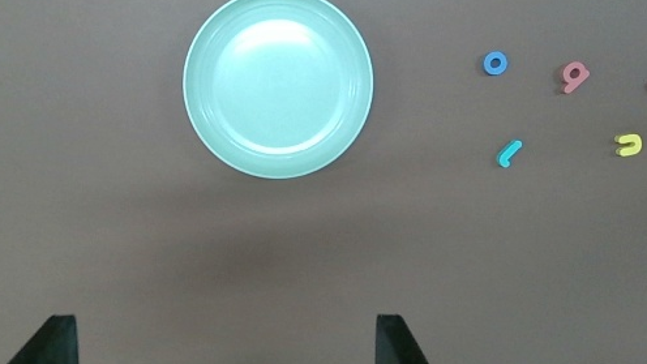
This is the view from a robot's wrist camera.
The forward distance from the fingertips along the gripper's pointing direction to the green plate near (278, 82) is 390 mm.
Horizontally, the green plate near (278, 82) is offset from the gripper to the right.
